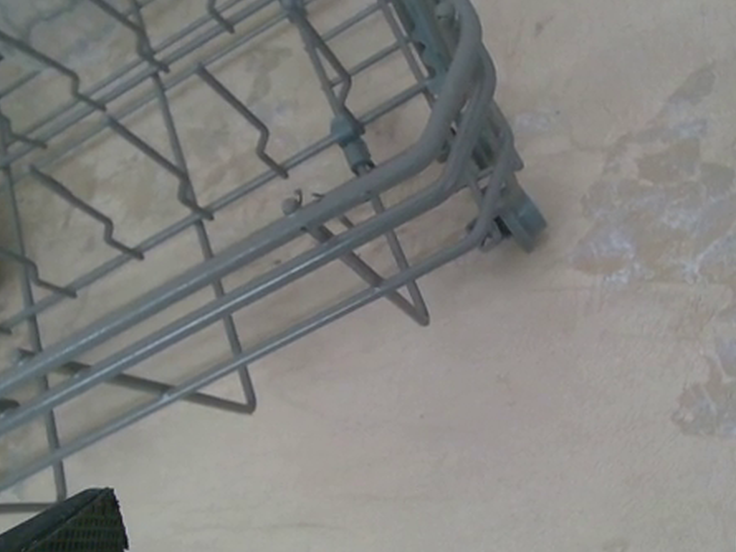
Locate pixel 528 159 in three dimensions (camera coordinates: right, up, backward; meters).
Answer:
(0.080, 0.058, -0.320)

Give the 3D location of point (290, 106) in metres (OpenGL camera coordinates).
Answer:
(-0.044, 0.098, -0.387)

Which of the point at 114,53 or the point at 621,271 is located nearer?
the point at 621,271

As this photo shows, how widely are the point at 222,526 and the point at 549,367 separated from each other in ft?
0.577

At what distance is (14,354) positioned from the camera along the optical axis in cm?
40.4

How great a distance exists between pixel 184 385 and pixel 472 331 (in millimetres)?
156

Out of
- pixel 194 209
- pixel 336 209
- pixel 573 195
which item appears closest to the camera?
pixel 336 209

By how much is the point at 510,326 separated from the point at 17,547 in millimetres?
244

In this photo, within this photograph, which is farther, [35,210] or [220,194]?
[35,210]

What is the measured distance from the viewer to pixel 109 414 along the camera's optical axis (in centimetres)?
36.5

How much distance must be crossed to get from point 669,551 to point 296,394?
0.599ft

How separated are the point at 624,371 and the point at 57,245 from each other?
1.122ft

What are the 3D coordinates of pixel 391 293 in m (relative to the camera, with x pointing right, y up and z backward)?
(0.012, -0.009, -0.321)

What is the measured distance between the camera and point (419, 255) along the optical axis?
322 millimetres

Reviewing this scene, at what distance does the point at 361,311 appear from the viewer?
0.327 meters

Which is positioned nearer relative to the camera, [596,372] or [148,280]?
[596,372]

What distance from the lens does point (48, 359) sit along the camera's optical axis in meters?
0.180

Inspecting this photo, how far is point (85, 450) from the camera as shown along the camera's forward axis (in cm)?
36.4

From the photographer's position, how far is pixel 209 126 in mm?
406

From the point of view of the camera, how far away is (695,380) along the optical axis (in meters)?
0.259

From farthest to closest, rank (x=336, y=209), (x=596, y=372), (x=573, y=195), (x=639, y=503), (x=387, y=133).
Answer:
1. (x=387, y=133)
2. (x=573, y=195)
3. (x=596, y=372)
4. (x=639, y=503)
5. (x=336, y=209)

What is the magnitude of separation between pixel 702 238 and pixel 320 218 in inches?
7.57

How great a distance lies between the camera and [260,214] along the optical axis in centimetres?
37.0
